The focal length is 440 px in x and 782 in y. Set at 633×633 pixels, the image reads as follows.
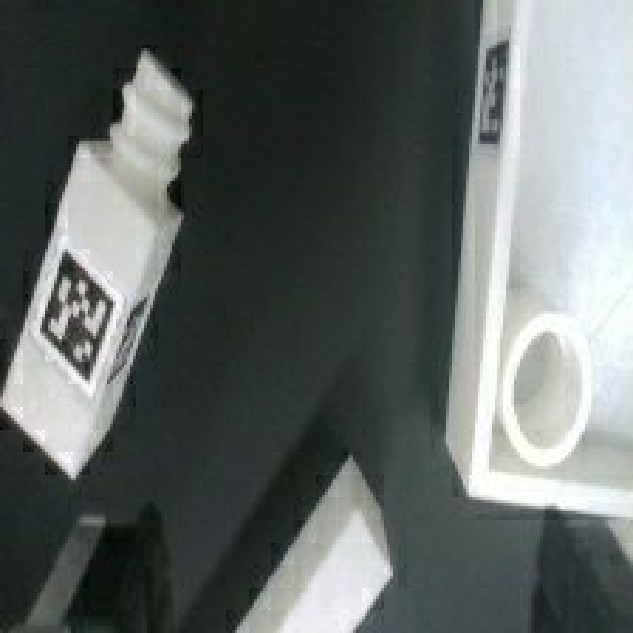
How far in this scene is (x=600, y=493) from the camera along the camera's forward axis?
6.45 inches

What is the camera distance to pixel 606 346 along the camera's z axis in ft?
0.607

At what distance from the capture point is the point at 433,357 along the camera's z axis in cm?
18.9

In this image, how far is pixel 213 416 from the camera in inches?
7.52

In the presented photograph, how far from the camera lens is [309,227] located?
18.2 cm

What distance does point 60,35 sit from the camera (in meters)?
0.172

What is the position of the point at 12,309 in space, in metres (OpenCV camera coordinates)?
(-0.127, 0.000, 0.184)

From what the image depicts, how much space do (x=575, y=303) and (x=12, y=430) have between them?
23.7 cm

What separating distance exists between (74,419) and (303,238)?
0.092m

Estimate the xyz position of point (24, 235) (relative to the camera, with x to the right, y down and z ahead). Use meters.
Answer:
(-0.120, -0.017, 0.181)

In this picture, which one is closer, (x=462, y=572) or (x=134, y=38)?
(x=134, y=38)

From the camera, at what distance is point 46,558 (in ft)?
0.648

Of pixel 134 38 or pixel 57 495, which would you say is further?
pixel 57 495

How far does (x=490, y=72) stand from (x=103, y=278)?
14.4 centimetres

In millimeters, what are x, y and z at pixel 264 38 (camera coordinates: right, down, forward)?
(-22, -60, 173)

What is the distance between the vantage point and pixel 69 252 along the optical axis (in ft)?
0.500

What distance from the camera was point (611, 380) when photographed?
0.187m

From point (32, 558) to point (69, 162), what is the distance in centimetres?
10.0

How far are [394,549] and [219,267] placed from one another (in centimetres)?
10.3

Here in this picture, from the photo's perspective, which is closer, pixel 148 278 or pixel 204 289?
pixel 148 278

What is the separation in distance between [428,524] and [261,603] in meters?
0.076
